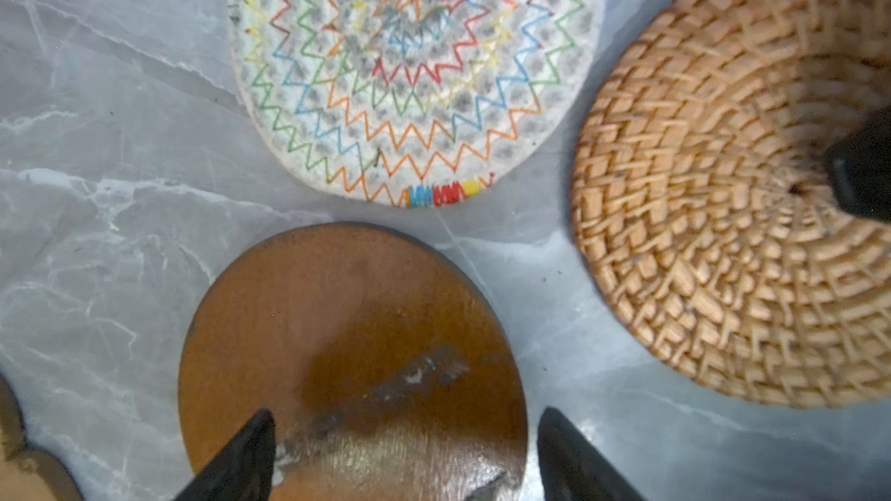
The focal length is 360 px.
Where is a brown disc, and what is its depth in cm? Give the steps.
Pixel: (344, 331)
Opposite edges: (179, 387), (520, 387)
Apparent size = 520 - 179 = 341 px
Real size ≈ 10.5 cm
Distance = focal length * real size / apparent size = 360 * 10.5 / 341 = 11.1 cm
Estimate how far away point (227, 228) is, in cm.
12.0
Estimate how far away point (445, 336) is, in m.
0.098
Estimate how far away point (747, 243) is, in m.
0.090
